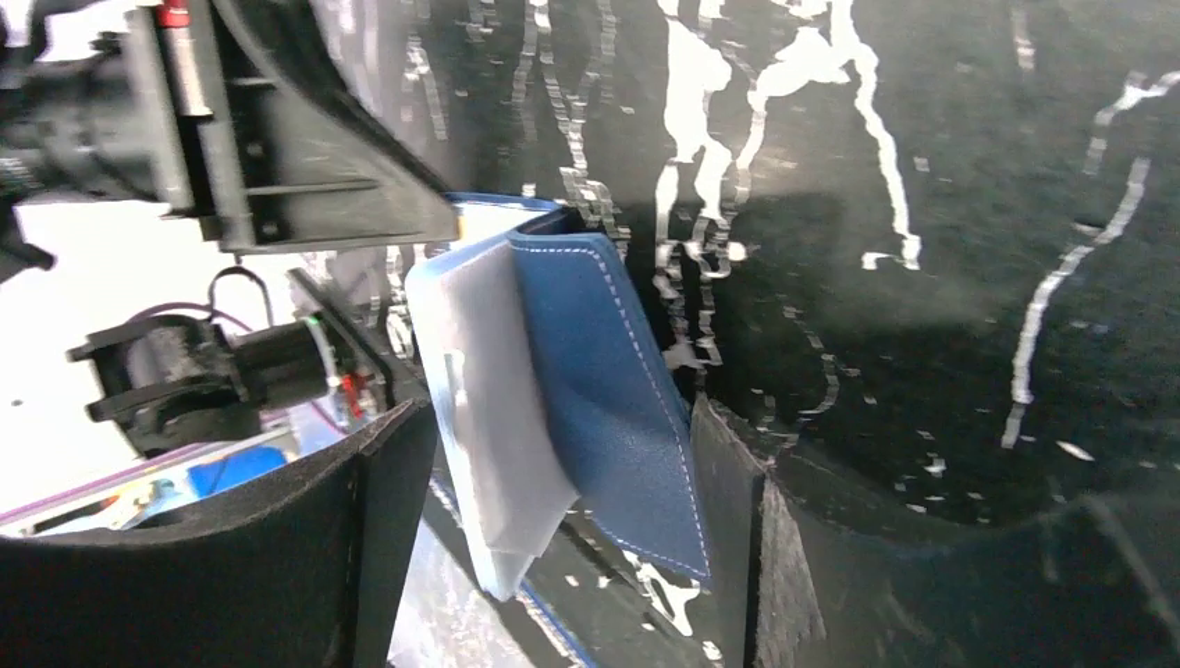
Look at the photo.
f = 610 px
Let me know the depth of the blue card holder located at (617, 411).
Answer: 170mm.
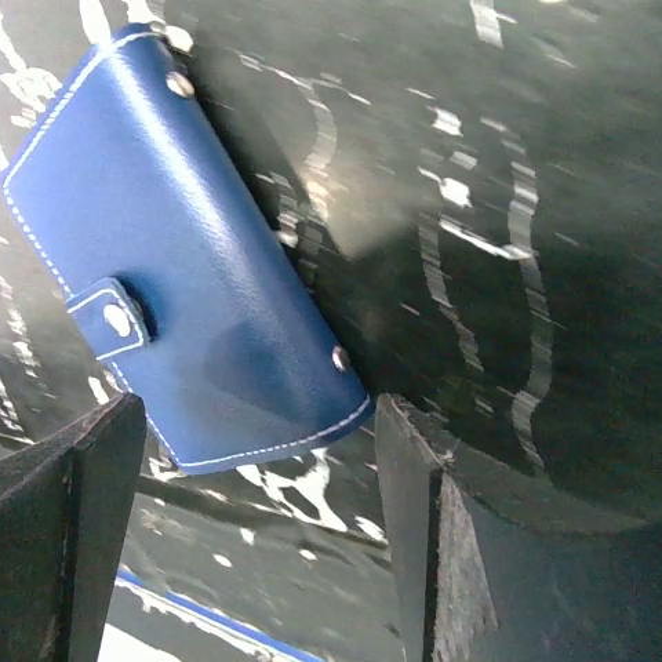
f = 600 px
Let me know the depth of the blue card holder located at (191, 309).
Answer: 150mm.
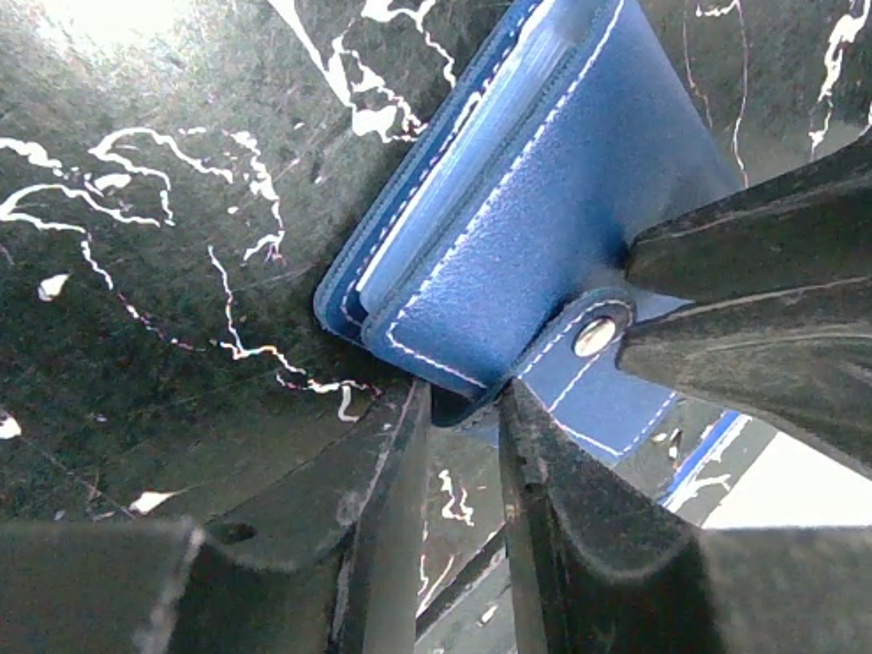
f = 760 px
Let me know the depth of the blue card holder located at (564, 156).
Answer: 127mm.
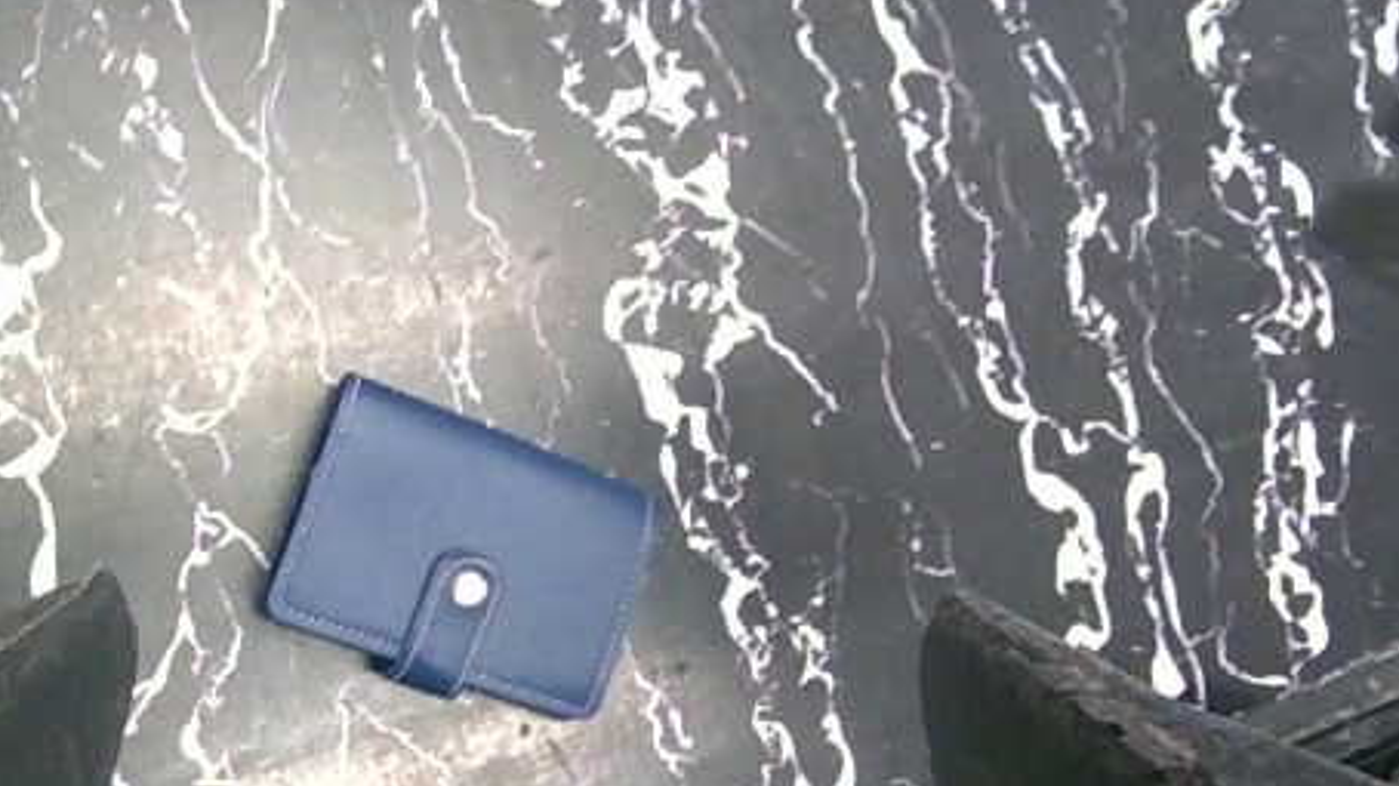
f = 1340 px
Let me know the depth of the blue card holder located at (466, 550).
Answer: 396mm.
